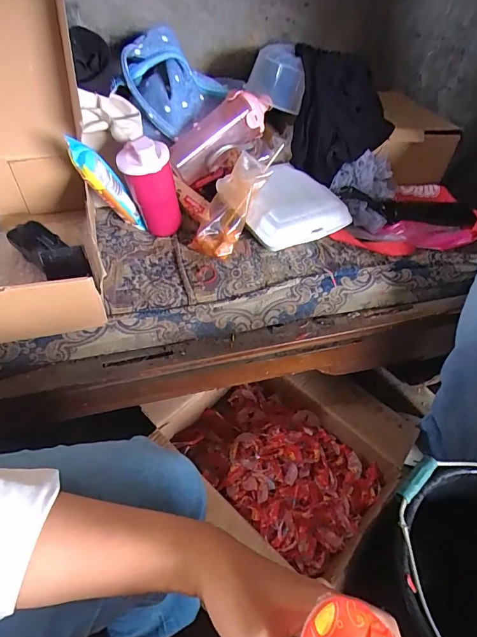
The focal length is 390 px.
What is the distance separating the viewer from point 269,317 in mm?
598

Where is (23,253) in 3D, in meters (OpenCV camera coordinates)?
(-0.311, -0.095, 0.573)

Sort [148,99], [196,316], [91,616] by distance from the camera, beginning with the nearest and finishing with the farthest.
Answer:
[91,616] → [196,316] → [148,99]

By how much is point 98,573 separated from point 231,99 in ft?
2.306

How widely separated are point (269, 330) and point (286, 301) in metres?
0.051

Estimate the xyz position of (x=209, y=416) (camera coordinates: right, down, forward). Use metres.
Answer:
(-0.057, 0.190, 0.766)

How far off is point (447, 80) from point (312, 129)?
62.8 cm

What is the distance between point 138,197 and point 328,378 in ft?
1.521

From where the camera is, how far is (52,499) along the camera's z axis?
26.3 cm

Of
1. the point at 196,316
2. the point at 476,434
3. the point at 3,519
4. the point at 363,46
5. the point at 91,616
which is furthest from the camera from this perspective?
the point at 363,46

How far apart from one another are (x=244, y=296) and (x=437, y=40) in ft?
2.773

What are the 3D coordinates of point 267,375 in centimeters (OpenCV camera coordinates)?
(4.7, 9.2, 63.8)

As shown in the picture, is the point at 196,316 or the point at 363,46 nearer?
the point at 196,316

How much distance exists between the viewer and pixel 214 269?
0.604 meters

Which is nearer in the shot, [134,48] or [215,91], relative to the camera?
[134,48]

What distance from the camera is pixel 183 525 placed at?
0.864ft

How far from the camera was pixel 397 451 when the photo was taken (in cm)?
68.7

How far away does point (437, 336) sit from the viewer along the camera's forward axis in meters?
0.700

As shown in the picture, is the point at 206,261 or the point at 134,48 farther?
the point at 134,48

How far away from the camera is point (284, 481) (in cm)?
64.7

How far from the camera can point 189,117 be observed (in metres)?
0.749

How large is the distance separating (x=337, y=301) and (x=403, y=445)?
0.298 meters

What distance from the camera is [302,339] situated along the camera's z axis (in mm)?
605
